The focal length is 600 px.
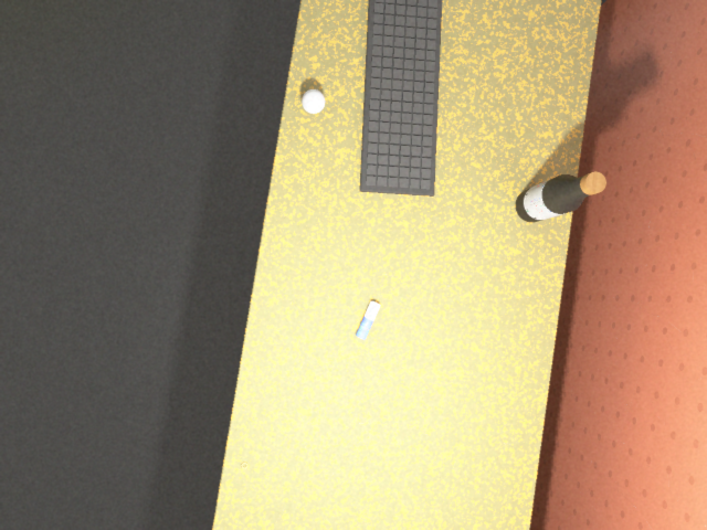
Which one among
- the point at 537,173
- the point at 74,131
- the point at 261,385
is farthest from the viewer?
the point at 74,131

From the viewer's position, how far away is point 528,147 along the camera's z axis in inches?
42.59

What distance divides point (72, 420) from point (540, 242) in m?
1.325

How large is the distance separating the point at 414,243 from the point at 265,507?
0.512 m

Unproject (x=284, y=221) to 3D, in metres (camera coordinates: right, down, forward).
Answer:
(-0.118, -0.075, 1.032)

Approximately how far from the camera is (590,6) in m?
1.106

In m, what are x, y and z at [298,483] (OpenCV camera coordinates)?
(-0.092, 0.367, 1.014)

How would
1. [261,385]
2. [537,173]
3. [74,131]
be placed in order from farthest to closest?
1. [74,131]
2. [537,173]
3. [261,385]

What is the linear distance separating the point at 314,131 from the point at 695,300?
667mm

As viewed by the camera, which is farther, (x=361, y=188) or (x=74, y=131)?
(x=74, y=131)

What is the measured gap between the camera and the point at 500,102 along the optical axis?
1.080 meters

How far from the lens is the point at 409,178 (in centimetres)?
104.3

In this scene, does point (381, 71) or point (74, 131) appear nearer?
point (381, 71)

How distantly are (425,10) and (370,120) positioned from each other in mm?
221

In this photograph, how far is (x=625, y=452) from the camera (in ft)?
3.398

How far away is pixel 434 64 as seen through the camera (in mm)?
1054

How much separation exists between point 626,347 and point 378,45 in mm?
695

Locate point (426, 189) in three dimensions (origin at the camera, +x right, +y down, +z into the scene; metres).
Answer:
(0.127, -0.131, 1.044)

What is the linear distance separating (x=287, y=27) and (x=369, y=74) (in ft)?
2.718

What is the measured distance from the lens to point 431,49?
105.4 centimetres

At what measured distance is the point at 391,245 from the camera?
3.440 feet

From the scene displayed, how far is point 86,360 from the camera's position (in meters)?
1.657
